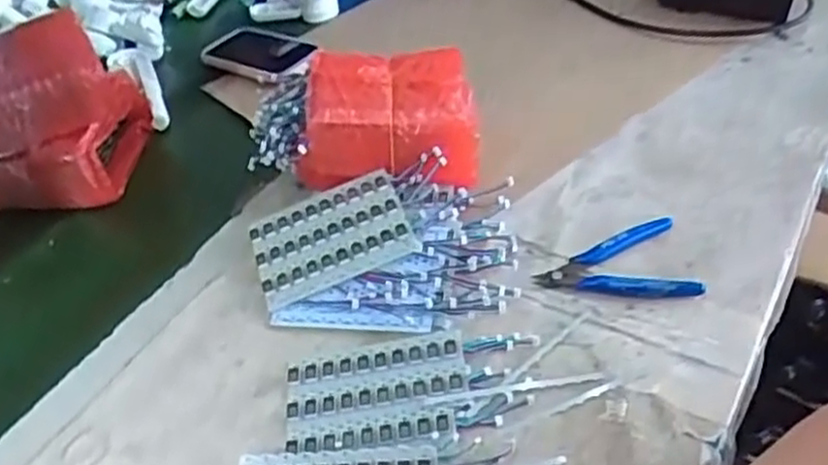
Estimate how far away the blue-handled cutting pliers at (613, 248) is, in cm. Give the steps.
Edges: (534, 276), (672, 226)
Actual size parallel to the image plane ≈ 11.4 cm
Size in pixels = √((672 − 534)² + (276 − 226)²) = 147 px
Focal length ≈ 770 px
Distance = focal length × actual size ÷ size in pixels = 770 × 11.4 ÷ 147 = 59.7 cm
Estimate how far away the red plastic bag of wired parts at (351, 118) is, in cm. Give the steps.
Edges: (252, 128), (479, 124)
Actual size parallel to the image plane ≈ 20.2 cm
Size in pixels = √((479 − 252)² + (128 − 124)²) = 227 px
Distance = focal length × actual size ÷ size in pixels = 770 × 20.2 ÷ 227 = 68.5 cm
